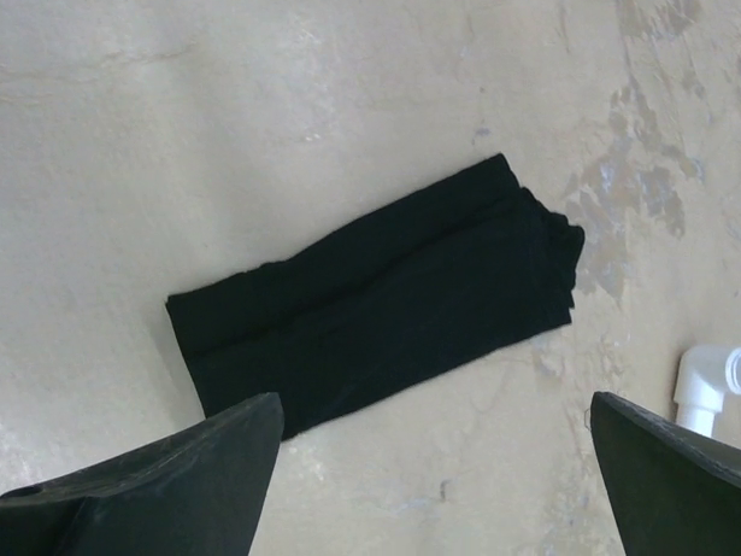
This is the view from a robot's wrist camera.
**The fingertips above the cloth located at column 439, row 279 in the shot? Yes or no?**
No.

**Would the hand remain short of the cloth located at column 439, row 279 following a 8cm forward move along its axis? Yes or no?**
Yes.

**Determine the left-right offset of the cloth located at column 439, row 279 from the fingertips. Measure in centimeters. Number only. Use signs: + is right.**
0.2

